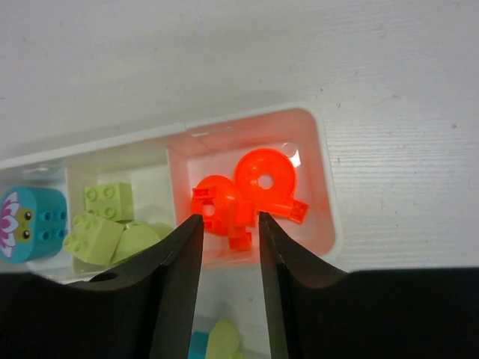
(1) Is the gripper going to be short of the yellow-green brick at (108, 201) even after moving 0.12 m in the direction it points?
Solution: no
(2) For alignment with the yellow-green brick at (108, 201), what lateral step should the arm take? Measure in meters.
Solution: left 0.101
